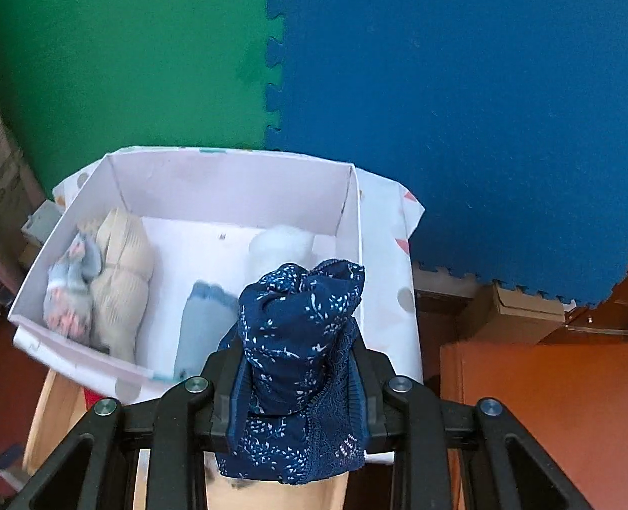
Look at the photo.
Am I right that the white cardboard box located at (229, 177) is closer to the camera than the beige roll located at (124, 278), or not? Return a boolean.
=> false
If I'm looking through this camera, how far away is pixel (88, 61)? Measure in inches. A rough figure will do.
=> 13 inches
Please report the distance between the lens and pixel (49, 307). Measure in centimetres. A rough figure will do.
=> 19 centimetres
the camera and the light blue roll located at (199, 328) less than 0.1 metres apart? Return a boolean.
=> false
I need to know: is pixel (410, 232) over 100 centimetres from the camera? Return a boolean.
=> false
